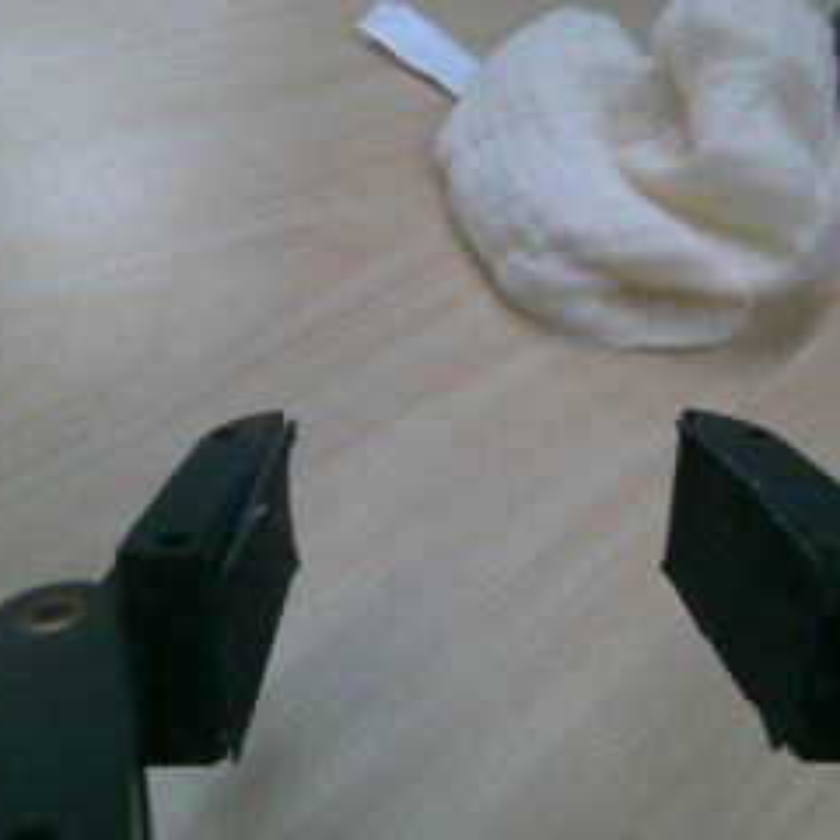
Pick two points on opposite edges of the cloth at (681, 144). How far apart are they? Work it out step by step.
True span ≈ 11.5 cm
Endpoints: (495, 274), (832, 41)
Span in pixels = √((832 − 495)² + (274 − 41)²) = 410 px
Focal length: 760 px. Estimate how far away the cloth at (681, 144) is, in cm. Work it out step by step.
Depth = focal length × true span ÷ span in pixels = 760 × 11.5 ÷ 410 = 21.3 cm
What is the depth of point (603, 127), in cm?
21.9
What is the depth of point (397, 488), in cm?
16.7
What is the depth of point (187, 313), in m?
0.190
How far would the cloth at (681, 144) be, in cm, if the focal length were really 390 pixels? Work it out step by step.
Depth = focal length × true span ÷ span in pixels = 390 × 11.5 ÷ 410 = 10.9 cm
